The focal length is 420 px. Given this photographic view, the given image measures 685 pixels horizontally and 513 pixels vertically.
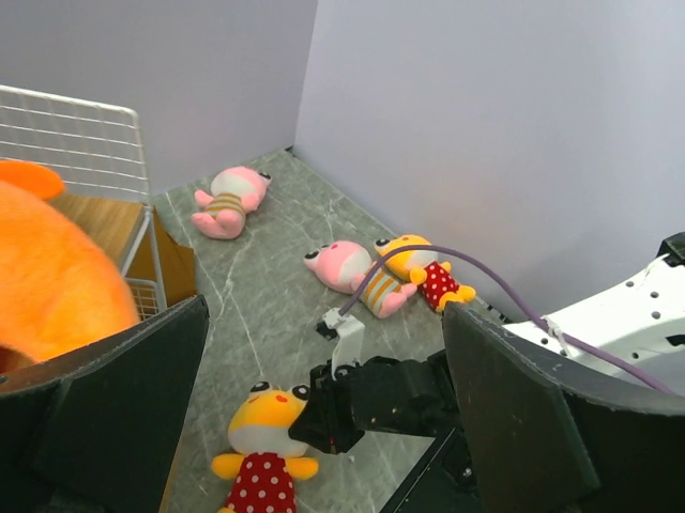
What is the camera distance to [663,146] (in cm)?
58.4

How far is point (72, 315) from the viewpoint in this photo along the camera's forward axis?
0.17 meters

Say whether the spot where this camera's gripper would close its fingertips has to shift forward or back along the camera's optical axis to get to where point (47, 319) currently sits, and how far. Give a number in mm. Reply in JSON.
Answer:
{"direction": "forward", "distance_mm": 24}

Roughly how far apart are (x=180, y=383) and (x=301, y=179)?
909 mm

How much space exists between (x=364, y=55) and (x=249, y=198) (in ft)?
1.21

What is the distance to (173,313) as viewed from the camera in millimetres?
124

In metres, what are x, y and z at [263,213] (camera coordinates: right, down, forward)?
(-0.165, -0.099, 0.896)

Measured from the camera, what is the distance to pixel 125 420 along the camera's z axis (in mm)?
94

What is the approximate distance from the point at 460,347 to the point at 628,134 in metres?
0.65

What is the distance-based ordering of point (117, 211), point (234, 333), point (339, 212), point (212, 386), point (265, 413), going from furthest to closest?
point (339, 212) > point (234, 333) > point (212, 386) > point (265, 413) > point (117, 211)

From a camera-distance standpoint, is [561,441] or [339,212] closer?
[561,441]

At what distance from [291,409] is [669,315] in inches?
16.55

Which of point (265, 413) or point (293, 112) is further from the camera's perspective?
point (293, 112)

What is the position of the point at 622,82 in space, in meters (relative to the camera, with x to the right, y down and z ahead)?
(0.394, -0.248, 0.580)

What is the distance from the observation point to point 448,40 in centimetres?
71.2

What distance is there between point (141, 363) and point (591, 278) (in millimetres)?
806

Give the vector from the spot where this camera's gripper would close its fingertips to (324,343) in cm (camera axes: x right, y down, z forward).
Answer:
(-2.2, 12.7, 56.9)

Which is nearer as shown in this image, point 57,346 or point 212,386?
point 57,346

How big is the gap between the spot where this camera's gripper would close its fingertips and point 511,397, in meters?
0.07

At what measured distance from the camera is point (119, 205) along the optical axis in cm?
27.3

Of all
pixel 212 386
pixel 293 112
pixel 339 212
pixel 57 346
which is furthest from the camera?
pixel 293 112

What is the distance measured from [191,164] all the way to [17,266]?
0.76 meters

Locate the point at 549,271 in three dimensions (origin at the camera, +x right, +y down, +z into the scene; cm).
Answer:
(39.4, 2.4, 78.7)

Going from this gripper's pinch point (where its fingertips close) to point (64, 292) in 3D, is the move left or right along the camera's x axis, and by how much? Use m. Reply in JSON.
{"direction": "left", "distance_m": 0.110}

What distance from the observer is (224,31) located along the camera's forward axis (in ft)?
2.41

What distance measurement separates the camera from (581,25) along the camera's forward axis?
1.906ft

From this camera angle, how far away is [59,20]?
0.55 metres
